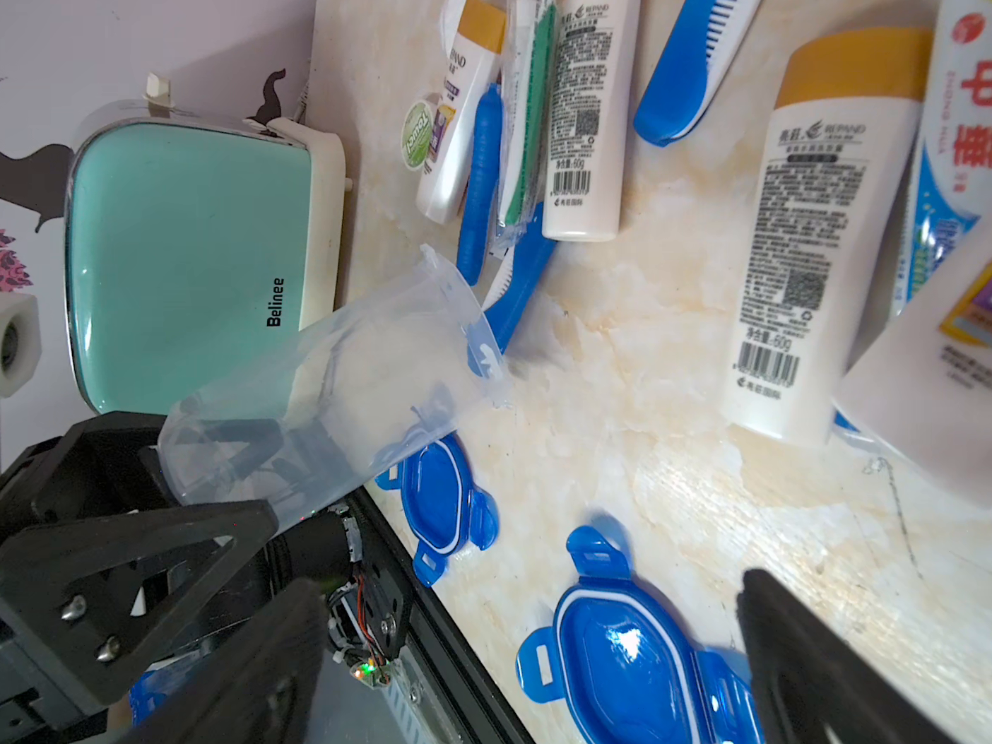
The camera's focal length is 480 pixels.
**How far must you still advance to be level with the blue lid at (x=658, y=700)? Roughly is fine.**
6 centimeters

**Is the blue lid at (x=658, y=700) on the gripper's right or left side?**
right

**my fingertips and the mini toothpaste tube at (x=988, y=32), less than 8 centimeters apart? Return a boolean.**
false

